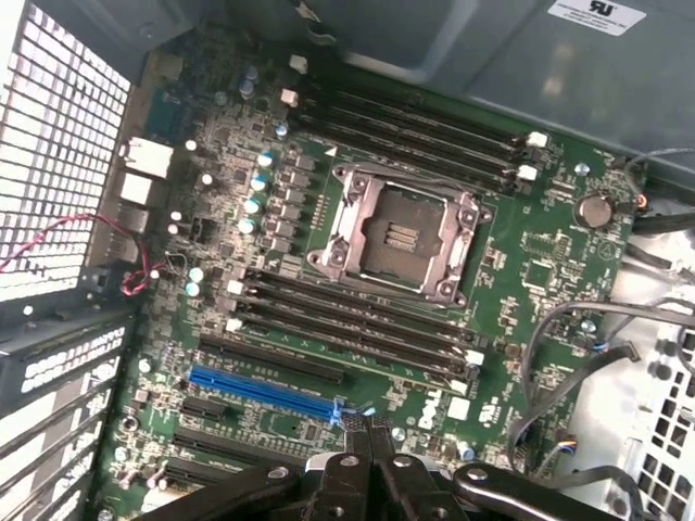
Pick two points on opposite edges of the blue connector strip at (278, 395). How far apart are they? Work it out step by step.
Real span ≈ 9.4 cm
Endpoints: (190, 372), (340, 412)
Span in pixels = √((340 - 190)² + (412 - 372)²) = 155 px
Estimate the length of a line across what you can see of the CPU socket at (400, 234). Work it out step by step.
Real span ≈ 8.6 cm
Endpoints: (335, 217), (467, 253)
Span in pixels = √((467 - 335)² + (253 - 217)²) = 137 px
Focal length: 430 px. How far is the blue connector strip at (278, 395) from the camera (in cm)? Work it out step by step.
Distance from the camera = focal length × real span / span in pixels = 430 × 9.4 / 155 = 26.1 cm
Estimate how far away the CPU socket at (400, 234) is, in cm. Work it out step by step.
Distance from the camera = focal length × real span / span in pixels = 430 × 8.6 / 137 = 27.0 cm
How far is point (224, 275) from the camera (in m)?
0.27
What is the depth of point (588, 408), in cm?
29.5
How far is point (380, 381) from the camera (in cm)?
27.5
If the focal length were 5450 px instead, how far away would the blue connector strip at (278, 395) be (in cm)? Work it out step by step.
Distance from the camera = focal length × real span / span in pixels = 5450 × 9.4 / 155 = 330.5 cm
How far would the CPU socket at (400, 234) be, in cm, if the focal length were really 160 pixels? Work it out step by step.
Distance from the camera = focal length × real span / span in pixels = 160 × 8.6 / 137 = 10.0 cm
